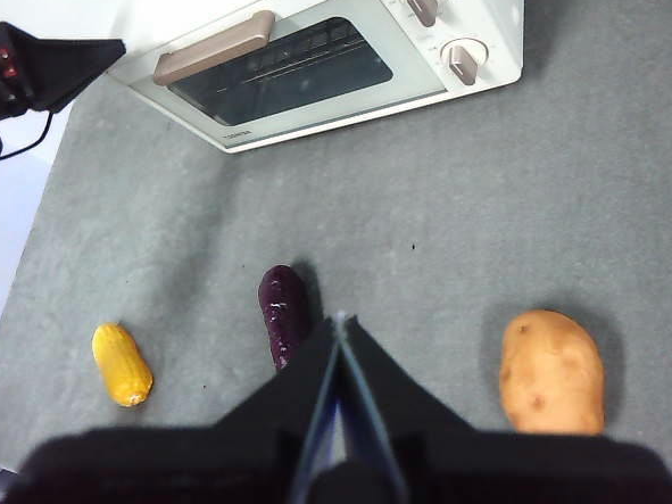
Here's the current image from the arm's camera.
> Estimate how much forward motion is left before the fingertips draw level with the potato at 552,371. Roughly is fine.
Approx. 15 cm.
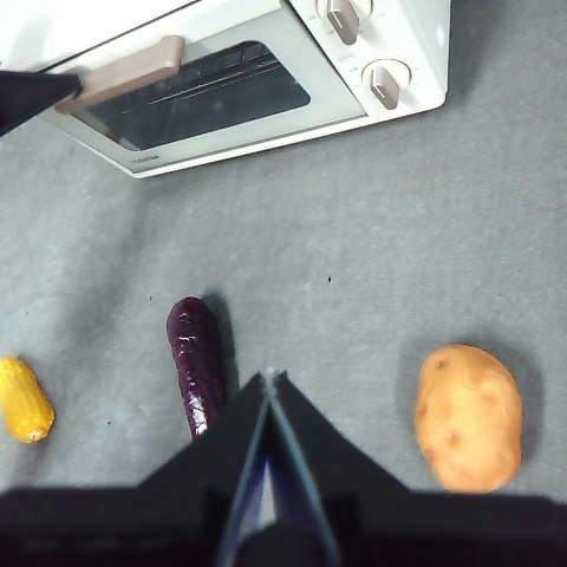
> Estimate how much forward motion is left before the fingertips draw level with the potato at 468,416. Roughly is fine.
Approx. 16 cm.
